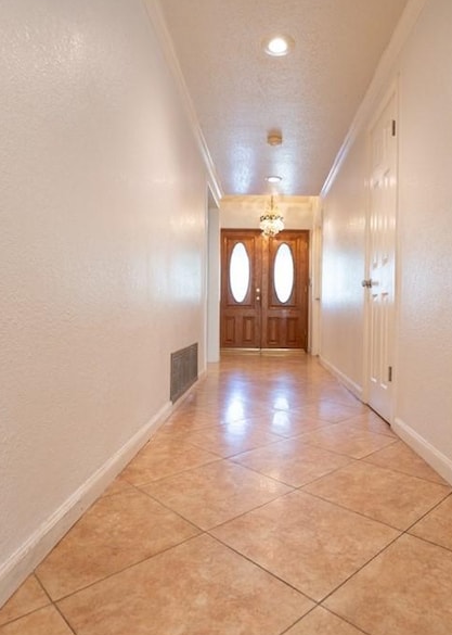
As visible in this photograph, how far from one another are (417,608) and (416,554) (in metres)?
0.24

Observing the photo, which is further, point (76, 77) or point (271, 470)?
point (271, 470)

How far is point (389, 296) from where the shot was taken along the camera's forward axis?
256 centimetres

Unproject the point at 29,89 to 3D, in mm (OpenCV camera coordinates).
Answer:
(-532, -627, 1073)

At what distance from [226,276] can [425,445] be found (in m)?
5.37

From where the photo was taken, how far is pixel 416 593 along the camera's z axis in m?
1.10

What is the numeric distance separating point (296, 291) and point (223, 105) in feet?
14.1

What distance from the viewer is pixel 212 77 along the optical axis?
276cm

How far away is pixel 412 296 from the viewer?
2.13 m

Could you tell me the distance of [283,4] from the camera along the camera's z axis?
1976mm

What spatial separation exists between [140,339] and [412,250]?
1.55 meters

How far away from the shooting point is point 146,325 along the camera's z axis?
2284 mm

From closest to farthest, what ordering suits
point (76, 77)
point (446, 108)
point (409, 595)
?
point (409, 595)
point (76, 77)
point (446, 108)

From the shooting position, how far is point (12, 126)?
3.33 ft

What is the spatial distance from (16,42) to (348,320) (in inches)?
141

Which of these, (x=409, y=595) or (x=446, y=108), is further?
(x=446, y=108)

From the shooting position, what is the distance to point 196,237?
384 centimetres

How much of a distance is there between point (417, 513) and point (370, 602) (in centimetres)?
54

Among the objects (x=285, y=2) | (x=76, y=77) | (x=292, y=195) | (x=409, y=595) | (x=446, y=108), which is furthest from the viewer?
(x=292, y=195)

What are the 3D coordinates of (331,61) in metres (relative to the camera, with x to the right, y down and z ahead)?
(0.72, -1.75, 2.48)

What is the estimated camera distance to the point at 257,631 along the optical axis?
3.29 feet

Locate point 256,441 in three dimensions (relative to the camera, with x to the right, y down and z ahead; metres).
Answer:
(0.18, 0.68, 2.37)

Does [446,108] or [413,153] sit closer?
[446,108]
